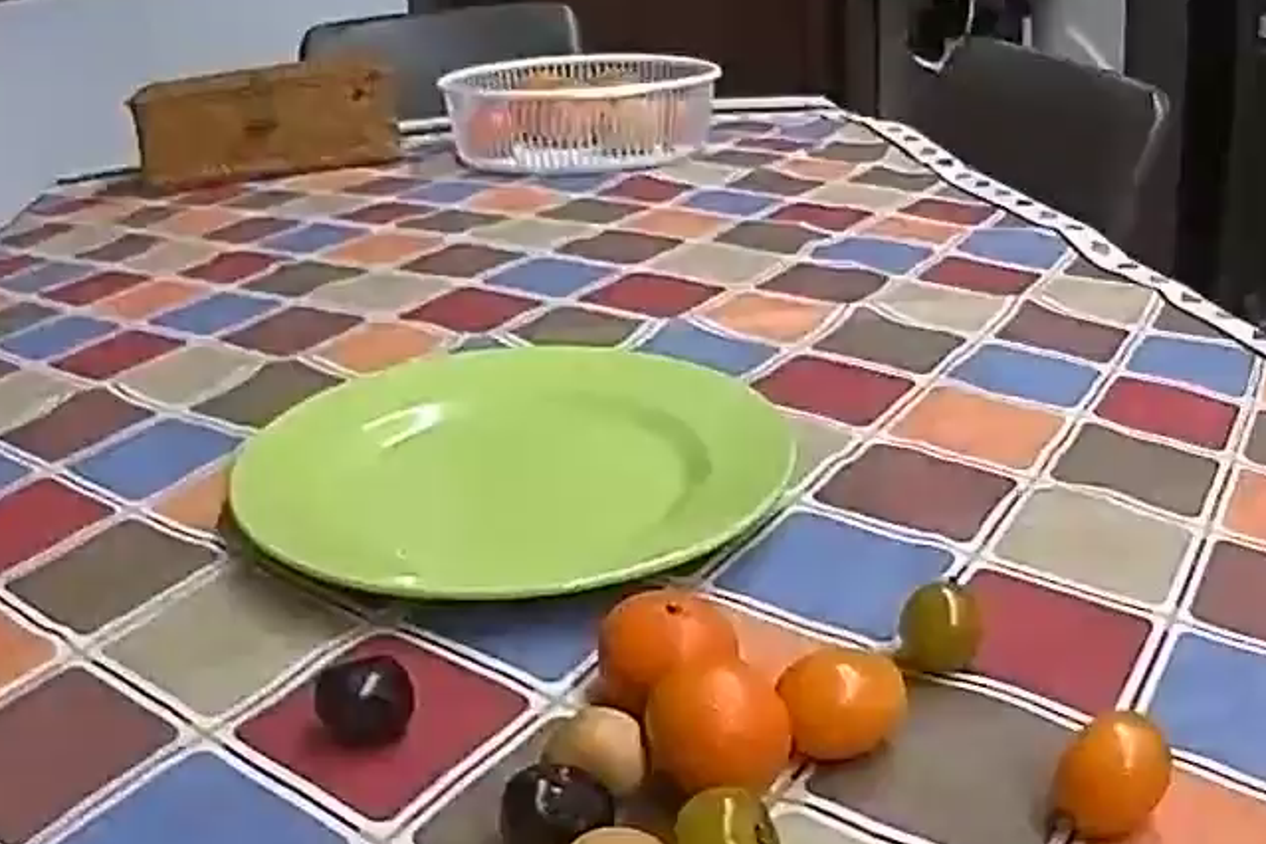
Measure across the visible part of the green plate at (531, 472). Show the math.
Physical size ≈ 21.6 cm
Opposite edges: (232, 473), (791, 473)
Size in the image = 791 - 232 = 559 px
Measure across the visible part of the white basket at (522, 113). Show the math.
Physical size ≈ 23.5 cm
Opposite edges: (446, 113), (710, 113)
Size in the image = 710 - 446 = 264 px
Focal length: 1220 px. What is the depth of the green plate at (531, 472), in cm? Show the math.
Distance from the camera = focal length · physical size / size in the image = 1220 · 21.6 / 559 = 47.1 cm
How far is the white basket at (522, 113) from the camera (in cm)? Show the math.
Distance from the camera = focal length · physical size / size in the image = 1220 · 23.5 / 264 = 108.6 cm
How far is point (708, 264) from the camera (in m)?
0.742
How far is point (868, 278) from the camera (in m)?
0.708
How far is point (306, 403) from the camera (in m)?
0.528
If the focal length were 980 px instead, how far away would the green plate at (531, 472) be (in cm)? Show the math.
Distance from the camera = focal length · physical size / size in the image = 980 · 21.6 / 559 = 37.9 cm
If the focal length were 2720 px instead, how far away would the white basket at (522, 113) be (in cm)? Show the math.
Distance from the camera = focal length · physical size / size in the image = 2720 · 23.5 / 264 = 242.1 cm
